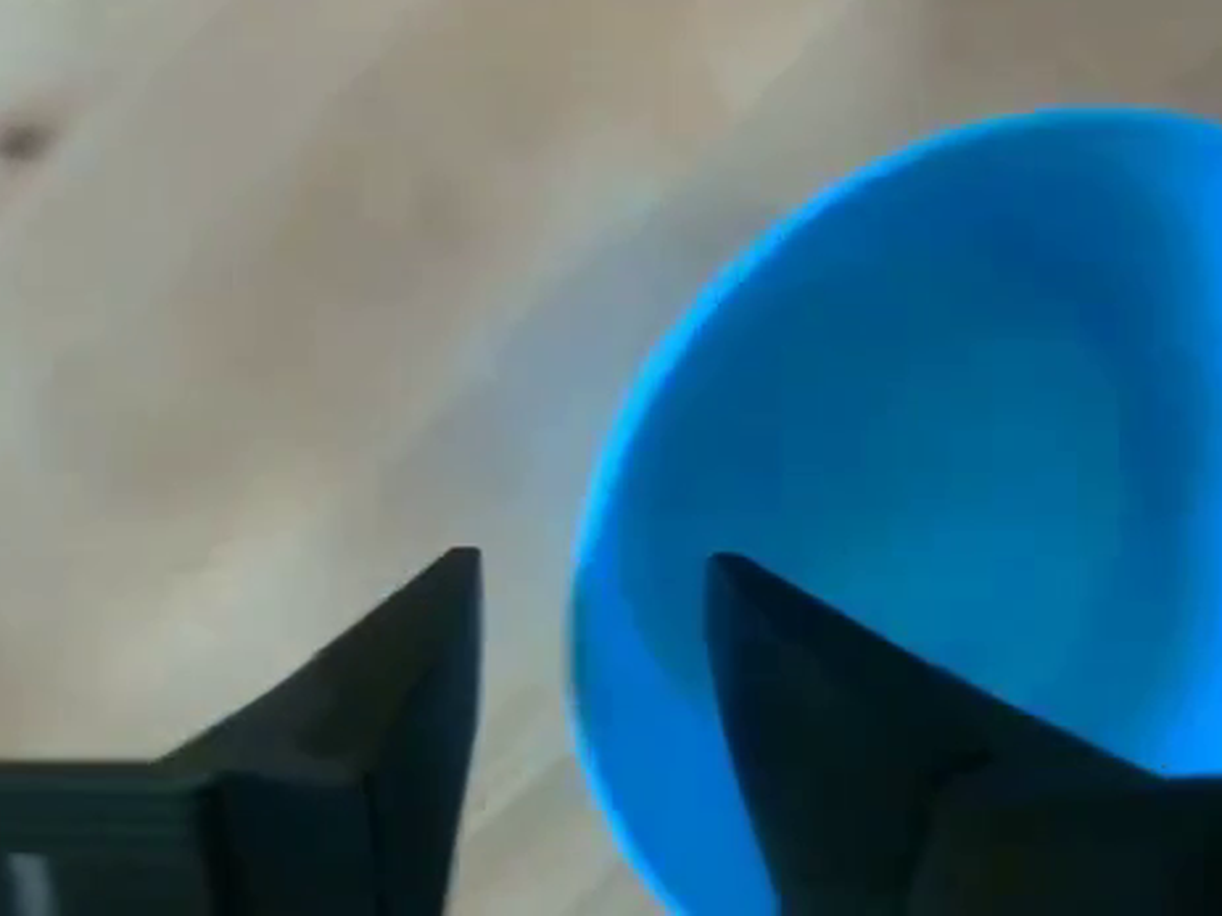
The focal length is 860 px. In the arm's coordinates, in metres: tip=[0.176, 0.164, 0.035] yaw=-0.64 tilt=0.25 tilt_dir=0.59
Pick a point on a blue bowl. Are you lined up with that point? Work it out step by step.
Blue bowl: pixel (998, 402)
Where the gripper would land: (570, 528)
Error right in the picture ~ 0.070 m
Error up in the picture ~ 0.023 m
Picture right, in the arm's axes = (cos(yaw), sin(yaw)) = (cos(-0.64), sin(-0.64)) = (0.802, -0.597)
Picture up, in the arm's axes = (-sin(yaw), cos(yaw)) = (0.597, 0.802)
Move = error right * picture right + error up * picture up = 0.070 * (0.802, -0.597) + 0.023 * (0.597, 0.802) = (0.070, -0.023) m
Goal = tip + move = (0.176, 0.164) + (0.070, -0.023) = (0.246, 0.141) m
Length of the move = sqrt(0.070**2 + (-0.023)**2) = 0.074 m
Lined up (within 0.02 m)? 0.074 >= 0.02, so no
